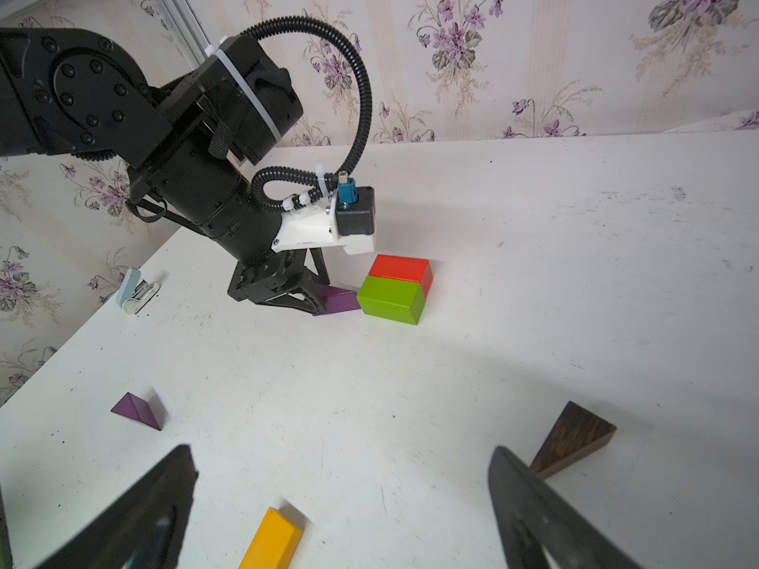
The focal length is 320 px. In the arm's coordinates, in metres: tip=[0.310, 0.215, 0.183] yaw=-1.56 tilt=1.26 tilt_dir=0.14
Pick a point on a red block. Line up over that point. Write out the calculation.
Red block: pixel (411, 269)
Going straight down, the gripper lands at: (434, 549)
Error right in the picture ≈ 0.024 m (measured parallel to the ground, though from here the point appears left of the landing spot)
Error up in the picture ≈ 0.208 m
Picture right, in the arm's axes = (cos(yaw), sin(yaw)) = (cos(-1.56), sin(-1.56)) = (0.011, -1.000)
Picture up, in the arm's axes = (-sin(yaw), cos(yaw)) = (1.000, 0.011)
Move = error right * picture right + error up * picture up = 0.024 * (0.011, -1.000) + 0.208 * (1.000, 0.011) = (0.208, -0.022) m
New position = tip + move = (0.310, 0.215) + (0.208, -0.022) = (0.518, 0.193) m
Length of the move = sqrt(0.208^2 + (-0.022)^2) = 0.209 m
Lined up to begin with (within 0.02 m)? 0.209 >= 0.02, so no
